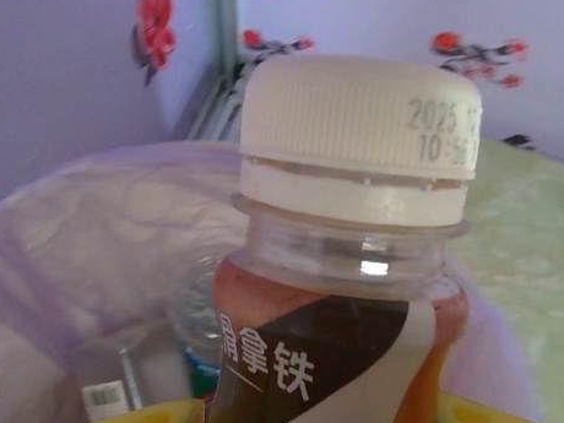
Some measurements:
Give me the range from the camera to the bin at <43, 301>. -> 0.258 meters
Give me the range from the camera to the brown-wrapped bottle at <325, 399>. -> 0.060 meters
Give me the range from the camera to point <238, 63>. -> 0.667 meters
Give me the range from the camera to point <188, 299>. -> 0.316 meters
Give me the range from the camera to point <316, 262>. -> 0.066 meters
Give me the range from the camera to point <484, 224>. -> 0.558 meters
